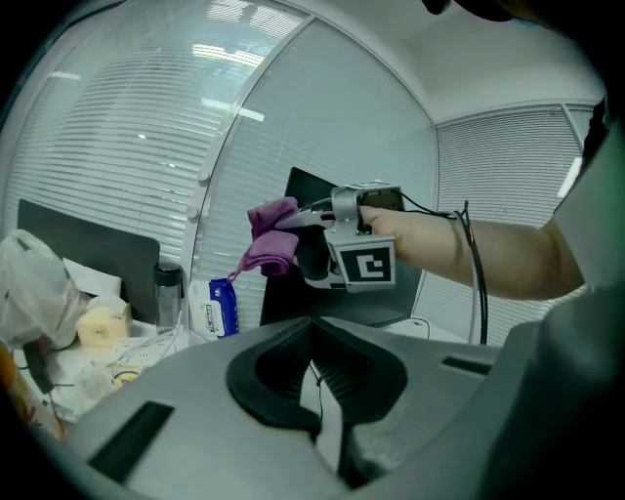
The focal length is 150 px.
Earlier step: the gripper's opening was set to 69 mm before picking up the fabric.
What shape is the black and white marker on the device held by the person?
Square
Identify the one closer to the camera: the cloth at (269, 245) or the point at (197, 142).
I'd say the cloth at (269, 245).
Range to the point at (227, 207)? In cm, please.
Its depth is about 36.0 centimetres.
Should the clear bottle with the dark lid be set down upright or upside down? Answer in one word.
Upright
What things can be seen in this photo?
A person's arm with a gripper device, a purple cloth, dark screens, a bottle, a blue and white pack, a plastic bag and window blinds are in view.
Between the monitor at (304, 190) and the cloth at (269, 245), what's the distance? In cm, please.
~15.1 centimetres
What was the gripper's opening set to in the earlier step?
69 mm
